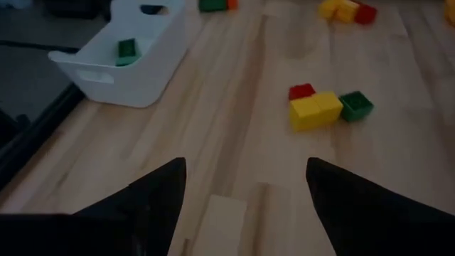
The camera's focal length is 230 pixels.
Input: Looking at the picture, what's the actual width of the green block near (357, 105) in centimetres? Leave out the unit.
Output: 3.7
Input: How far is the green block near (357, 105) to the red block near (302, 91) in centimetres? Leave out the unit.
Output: 7.3
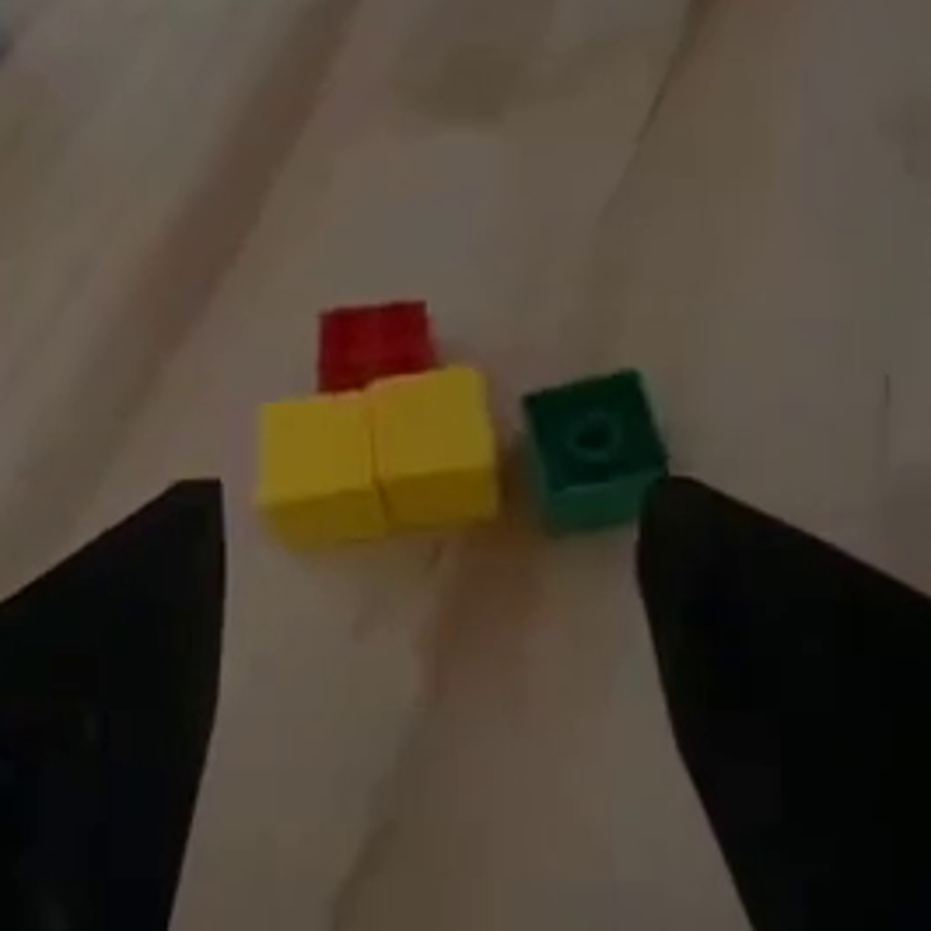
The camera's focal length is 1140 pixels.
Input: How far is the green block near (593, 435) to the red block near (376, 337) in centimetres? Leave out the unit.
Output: 6.7
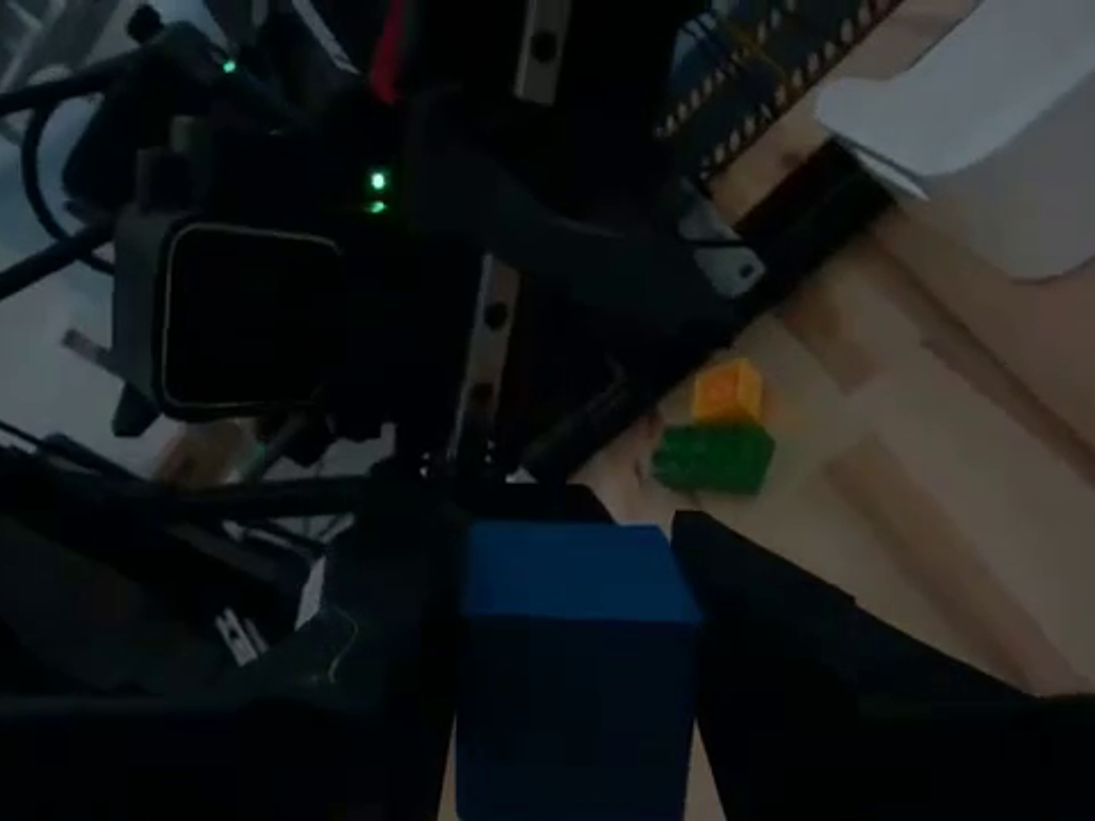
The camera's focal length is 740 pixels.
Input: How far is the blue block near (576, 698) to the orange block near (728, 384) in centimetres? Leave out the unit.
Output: 34.5
